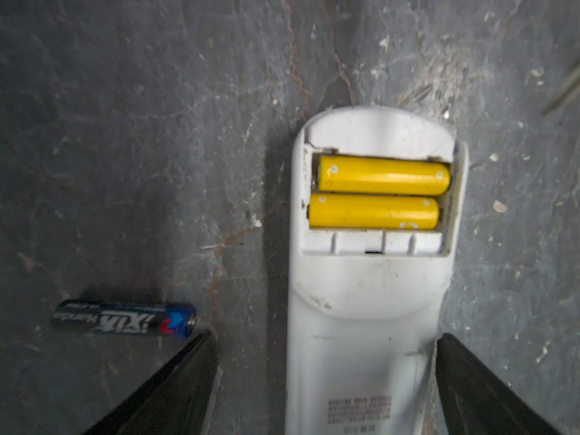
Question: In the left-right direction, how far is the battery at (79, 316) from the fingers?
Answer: left: 81 mm

